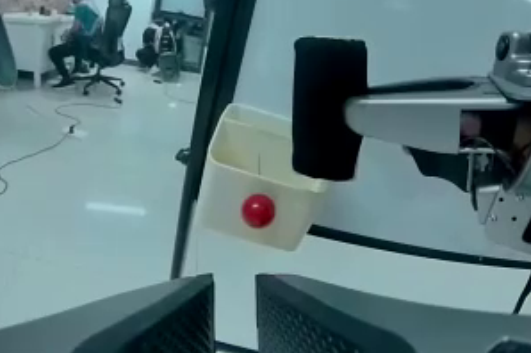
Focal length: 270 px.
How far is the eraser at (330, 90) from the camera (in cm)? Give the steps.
Real size ≈ 10.1 cm
Opposite edges: (327, 178), (333, 38)
Size in pixels = √((333 - 327)² + (178 - 38)²) = 140 px
Distance = focal length × real size / size in pixels = 270 × 10.1 / 140 = 19.5 cm
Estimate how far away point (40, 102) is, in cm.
234.8
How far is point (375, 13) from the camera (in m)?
0.259
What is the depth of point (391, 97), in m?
0.161
